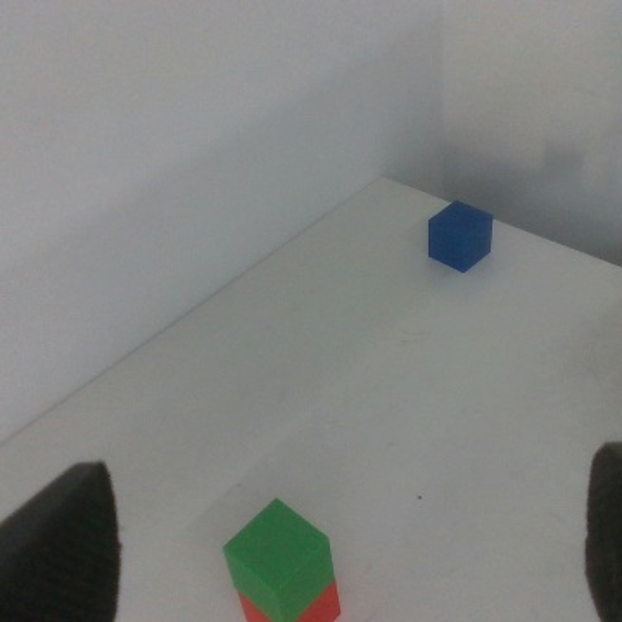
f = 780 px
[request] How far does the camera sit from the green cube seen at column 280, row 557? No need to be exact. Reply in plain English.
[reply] The distance between the lens and the green cube seen at column 280, row 557 is 501 millimeters.
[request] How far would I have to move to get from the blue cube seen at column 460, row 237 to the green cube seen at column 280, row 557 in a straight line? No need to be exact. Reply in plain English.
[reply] Going straight from the blue cube seen at column 460, row 237 to the green cube seen at column 280, row 557 covers 446 millimeters.
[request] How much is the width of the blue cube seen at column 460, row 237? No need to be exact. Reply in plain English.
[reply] Measured across, the blue cube seen at column 460, row 237 comes to 75 millimeters.
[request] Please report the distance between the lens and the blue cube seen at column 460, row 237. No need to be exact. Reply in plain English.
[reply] The z-distance from the camera to the blue cube seen at column 460, row 237 is 839 millimeters.
